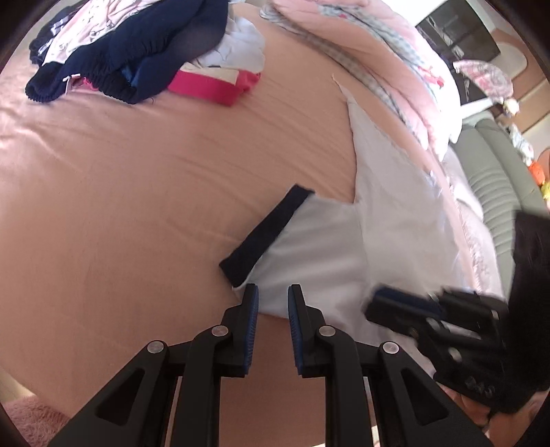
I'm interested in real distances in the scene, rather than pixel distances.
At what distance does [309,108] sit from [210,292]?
264 millimetres

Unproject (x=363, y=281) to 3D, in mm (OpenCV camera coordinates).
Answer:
(81, 41, 172)

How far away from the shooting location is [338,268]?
162mm

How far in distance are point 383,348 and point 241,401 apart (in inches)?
3.56

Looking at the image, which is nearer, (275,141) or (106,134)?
(106,134)

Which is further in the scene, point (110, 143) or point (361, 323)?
point (361, 323)

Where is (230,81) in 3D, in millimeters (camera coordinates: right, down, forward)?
(-38, -139, 153)

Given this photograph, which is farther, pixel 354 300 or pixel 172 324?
pixel 354 300

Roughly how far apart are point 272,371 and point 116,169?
0.167 m

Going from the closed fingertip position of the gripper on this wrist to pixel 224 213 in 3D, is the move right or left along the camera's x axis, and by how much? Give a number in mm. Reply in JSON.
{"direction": "left", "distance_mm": 31}

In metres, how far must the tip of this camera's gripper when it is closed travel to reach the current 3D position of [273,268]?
0.015

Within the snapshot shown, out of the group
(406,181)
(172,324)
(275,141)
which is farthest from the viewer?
(406,181)

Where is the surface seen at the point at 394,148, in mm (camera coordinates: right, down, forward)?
(260, -182, 371)

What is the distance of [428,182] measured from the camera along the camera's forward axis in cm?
41.8

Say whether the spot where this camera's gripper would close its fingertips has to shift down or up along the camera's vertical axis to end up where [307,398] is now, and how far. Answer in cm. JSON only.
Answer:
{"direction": "down", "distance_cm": 8.0}

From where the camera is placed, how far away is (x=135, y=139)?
0.123 meters

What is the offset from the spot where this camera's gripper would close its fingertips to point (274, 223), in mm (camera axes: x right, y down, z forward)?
(2, -42, 17)

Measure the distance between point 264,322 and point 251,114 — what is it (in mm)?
189

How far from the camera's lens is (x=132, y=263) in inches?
3.77

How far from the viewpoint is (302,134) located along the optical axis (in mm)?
217

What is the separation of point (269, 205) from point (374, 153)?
0.243 metres

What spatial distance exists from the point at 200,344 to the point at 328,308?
0.352ft

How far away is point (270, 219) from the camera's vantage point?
14.6 centimetres

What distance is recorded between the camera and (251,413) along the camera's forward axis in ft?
0.316

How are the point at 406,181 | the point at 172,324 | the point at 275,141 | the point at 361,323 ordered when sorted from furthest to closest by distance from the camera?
the point at 406,181
the point at 275,141
the point at 361,323
the point at 172,324

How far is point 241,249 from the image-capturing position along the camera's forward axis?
0.421 feet

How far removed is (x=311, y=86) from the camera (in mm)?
300
